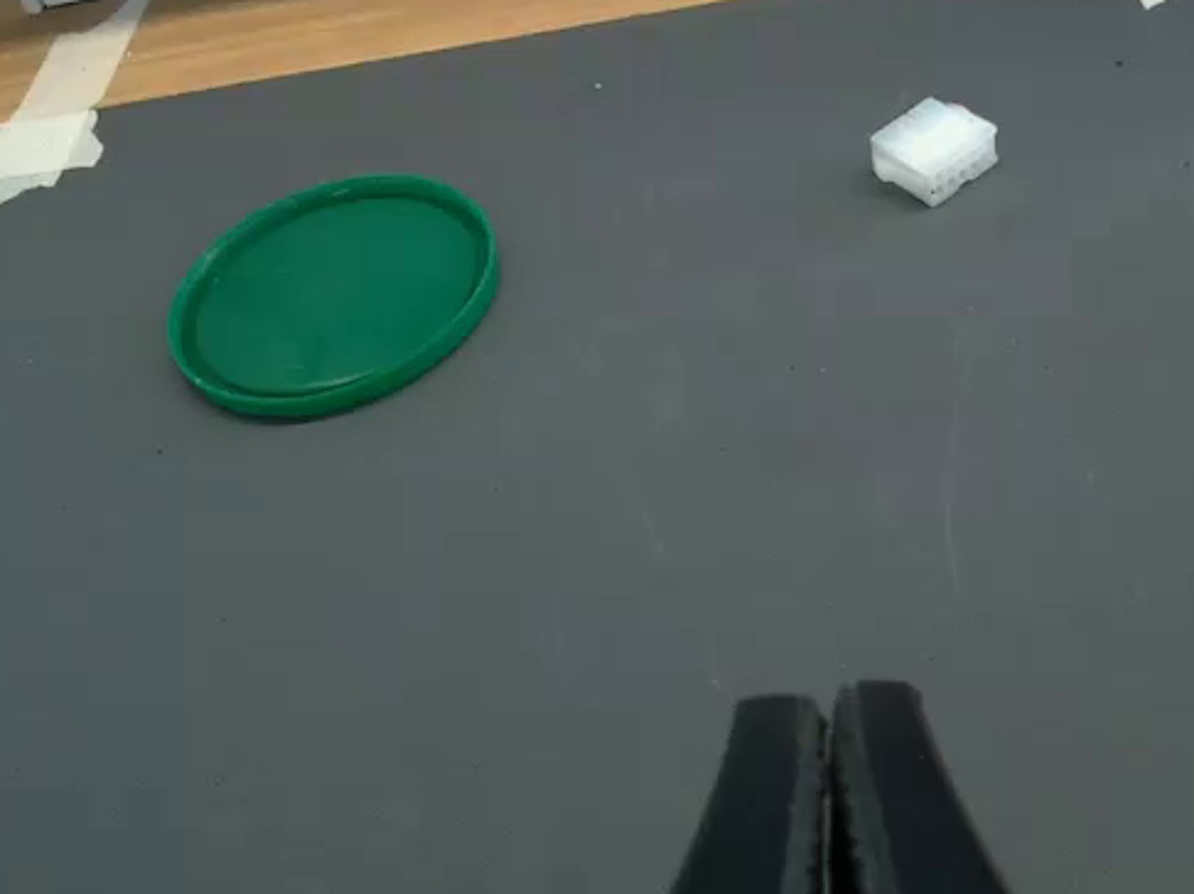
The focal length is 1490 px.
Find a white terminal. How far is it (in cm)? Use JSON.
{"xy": [937, 148], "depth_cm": 38.7}
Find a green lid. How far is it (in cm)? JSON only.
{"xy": [337, 291], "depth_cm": 40.7}
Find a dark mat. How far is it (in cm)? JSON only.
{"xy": [708, 519], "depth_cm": 33.1}
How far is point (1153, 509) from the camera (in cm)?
31.3
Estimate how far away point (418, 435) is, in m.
0.36
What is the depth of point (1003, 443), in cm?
33.2
